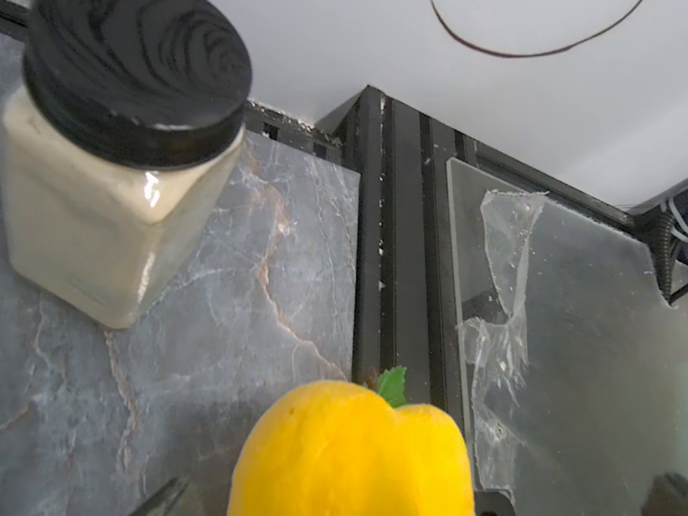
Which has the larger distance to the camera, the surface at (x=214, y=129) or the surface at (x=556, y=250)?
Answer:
surface at (x=556, y=250)
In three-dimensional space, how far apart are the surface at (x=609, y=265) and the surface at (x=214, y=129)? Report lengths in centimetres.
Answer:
33.7
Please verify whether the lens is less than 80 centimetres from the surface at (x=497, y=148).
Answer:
yes
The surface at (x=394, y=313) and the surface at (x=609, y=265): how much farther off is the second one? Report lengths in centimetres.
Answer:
10.5
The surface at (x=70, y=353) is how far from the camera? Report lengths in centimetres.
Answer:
17.7
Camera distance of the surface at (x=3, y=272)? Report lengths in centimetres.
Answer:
17.7
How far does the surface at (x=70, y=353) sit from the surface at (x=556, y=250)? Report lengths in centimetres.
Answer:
28.2
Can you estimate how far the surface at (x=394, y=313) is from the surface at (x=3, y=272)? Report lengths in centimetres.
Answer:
15.2
